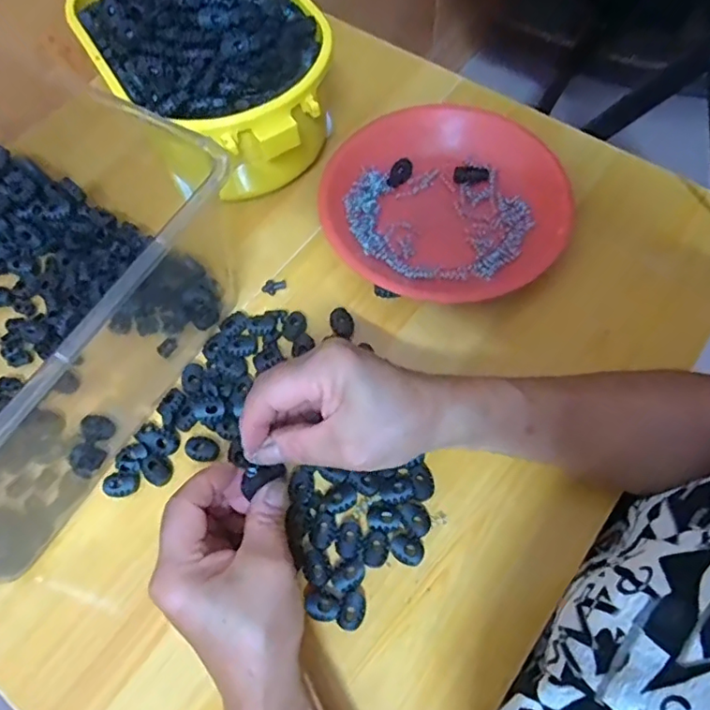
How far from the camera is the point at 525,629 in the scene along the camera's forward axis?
1.266 feet

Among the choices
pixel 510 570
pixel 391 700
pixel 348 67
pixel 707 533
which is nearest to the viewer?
pixel 707 533

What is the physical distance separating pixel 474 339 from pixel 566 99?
3.918ft

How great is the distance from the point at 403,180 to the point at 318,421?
0.900 ft

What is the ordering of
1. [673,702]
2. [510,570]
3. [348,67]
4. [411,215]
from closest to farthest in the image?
1. [673,702]
2. [510,570]
3. [411,215]
4. [348,67]

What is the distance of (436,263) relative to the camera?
459mm

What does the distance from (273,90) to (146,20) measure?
110mm

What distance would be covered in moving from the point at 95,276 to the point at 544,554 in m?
0.394

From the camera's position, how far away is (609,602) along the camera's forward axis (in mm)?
249

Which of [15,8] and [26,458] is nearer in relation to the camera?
[26,458]

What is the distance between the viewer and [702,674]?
0.665ft

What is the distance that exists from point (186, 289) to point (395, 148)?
21.6 cm

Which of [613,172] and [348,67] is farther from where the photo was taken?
[348,67]

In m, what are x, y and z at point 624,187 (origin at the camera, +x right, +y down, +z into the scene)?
(0.236, -0.146, 0.504)

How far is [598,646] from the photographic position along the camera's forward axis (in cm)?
24.0

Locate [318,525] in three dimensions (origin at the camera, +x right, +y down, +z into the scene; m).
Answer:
(-0.024, 0.111, 0.374)

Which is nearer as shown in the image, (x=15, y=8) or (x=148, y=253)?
(x=148, y=253)

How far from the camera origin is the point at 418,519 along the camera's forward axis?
37.3 centimetres

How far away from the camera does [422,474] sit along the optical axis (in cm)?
38.2

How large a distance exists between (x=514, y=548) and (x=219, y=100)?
1.218 feet

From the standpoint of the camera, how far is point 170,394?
1.358 ft

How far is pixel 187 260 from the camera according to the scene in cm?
44.1

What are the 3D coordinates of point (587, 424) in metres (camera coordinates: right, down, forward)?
(0.132, 0.040, 0.327)
